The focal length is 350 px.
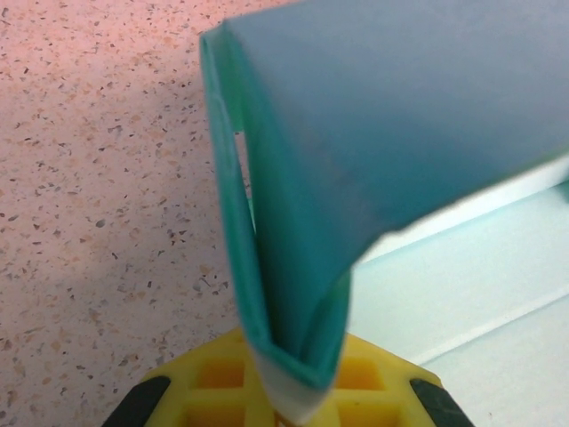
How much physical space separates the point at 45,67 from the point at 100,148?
5.3 cm

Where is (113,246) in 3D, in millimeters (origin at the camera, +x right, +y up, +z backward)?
(-64, -13, -130)

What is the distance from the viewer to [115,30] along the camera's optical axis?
17.1cm

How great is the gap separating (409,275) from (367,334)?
1.13 inches

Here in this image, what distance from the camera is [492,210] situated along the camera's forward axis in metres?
0.148

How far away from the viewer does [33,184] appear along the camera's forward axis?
13.6 centimetres

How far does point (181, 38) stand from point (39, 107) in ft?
0.241

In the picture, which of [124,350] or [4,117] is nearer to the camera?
[124,350]

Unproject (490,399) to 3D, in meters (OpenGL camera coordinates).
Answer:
(0.072, -0.065, -0.120)

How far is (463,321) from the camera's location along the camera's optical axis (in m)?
0.129

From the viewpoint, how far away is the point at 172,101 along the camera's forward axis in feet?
0.519

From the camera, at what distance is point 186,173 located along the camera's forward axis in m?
0.145

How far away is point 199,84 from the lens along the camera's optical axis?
164 mm

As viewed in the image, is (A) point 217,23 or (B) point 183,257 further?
(A) point 217,23

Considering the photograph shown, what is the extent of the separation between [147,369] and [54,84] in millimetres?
131

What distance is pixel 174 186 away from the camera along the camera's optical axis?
0.142 metres

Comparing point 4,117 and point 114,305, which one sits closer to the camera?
point 114,305
